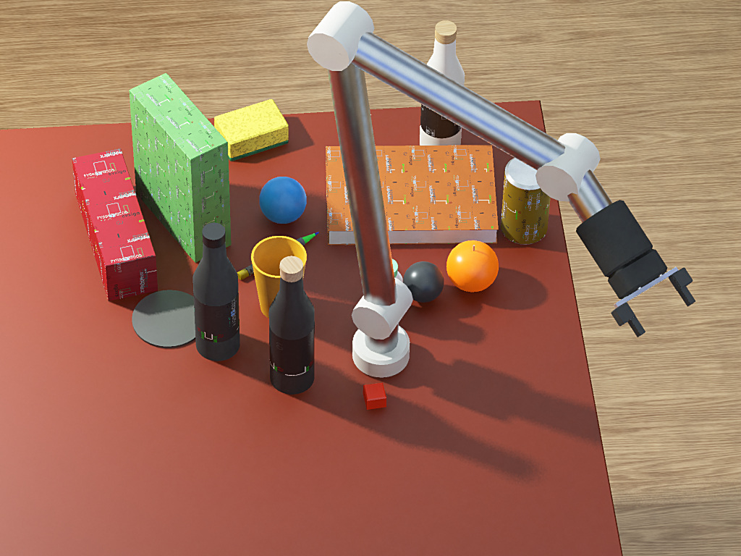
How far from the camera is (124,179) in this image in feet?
13.21

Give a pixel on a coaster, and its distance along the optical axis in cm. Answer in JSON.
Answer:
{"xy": [165, 319], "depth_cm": 395.6}

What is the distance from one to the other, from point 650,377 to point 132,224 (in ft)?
4.58

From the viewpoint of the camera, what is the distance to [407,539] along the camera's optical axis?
3.73m

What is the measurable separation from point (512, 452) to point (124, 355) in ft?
1.79

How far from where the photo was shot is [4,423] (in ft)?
12.60

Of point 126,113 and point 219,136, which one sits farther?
point 126,113

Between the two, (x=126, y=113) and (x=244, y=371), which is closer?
(x=244, y=371)

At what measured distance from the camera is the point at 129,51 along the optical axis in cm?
558.1

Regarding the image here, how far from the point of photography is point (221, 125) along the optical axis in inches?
163.38

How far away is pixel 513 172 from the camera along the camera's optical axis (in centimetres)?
398.5

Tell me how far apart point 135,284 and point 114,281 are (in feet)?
0.11

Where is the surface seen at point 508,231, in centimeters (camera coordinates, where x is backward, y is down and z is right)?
(-405.0, -6.5, 19.3)

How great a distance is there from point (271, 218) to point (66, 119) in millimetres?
1489

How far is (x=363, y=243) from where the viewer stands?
12.242 feet

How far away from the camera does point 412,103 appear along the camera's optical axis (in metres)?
5.50

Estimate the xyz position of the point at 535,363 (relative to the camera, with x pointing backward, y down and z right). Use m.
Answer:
(-3.922, 0.115, 0.224)

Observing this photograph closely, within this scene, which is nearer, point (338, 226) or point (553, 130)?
point (338, 226)

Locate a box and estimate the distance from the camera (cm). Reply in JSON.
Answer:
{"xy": [179, 163], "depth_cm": 391.2}
